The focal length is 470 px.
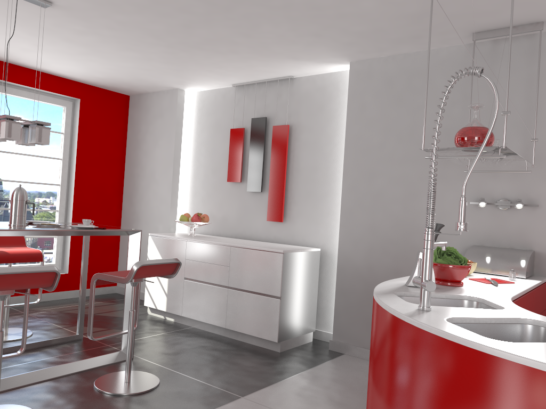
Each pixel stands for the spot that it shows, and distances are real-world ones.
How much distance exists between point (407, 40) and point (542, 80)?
1003 mm

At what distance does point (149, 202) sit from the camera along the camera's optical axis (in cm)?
588

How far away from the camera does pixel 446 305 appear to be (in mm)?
2216

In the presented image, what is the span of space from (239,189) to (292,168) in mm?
752

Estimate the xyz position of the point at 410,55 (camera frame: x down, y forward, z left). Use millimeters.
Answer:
(-1241, 3924, -1139)

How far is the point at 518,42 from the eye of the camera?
3.43 m

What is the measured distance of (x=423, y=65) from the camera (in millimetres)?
3853

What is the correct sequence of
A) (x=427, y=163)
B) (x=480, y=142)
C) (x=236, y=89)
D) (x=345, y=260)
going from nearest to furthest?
(x=480, y=142), (x=427, y=163), (x=345, y=260), (x=236, y=89)

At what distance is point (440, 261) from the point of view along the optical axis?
250 cm

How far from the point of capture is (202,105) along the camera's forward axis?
224 inches

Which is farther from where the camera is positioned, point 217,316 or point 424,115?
point 217,316

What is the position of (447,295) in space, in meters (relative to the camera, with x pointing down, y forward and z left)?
(0.43, 2.22, -0.82)

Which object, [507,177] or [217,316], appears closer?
[507,177]

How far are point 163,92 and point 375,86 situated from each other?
2832 millimetres

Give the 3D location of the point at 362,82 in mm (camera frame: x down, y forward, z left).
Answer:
(-1077, 4178, -794)

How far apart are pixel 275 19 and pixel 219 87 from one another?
85.1 inches

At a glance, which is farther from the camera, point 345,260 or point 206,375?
point 345,260

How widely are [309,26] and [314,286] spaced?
2.30 m

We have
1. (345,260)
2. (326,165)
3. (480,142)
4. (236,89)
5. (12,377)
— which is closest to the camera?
(480,142)

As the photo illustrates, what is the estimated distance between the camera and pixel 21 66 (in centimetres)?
512

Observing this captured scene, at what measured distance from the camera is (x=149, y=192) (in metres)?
5.90

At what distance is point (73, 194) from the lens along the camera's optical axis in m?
5.68

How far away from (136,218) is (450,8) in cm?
439
